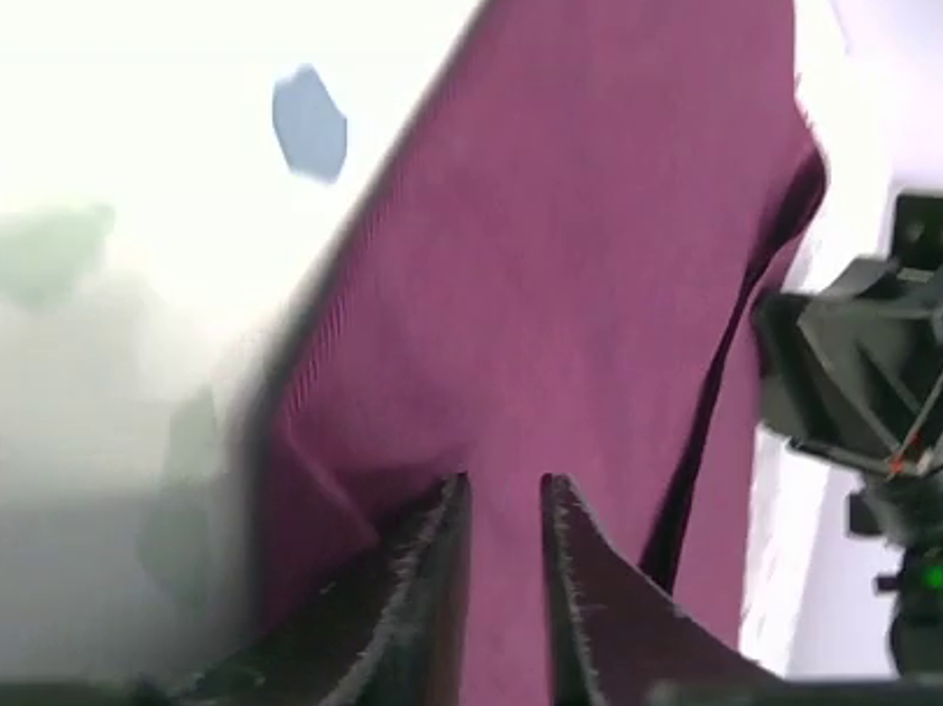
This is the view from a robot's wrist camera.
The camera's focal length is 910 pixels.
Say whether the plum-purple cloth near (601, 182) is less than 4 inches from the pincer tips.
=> Yes
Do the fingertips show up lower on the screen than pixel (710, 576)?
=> No
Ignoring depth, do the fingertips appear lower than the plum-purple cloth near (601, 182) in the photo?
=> Yes
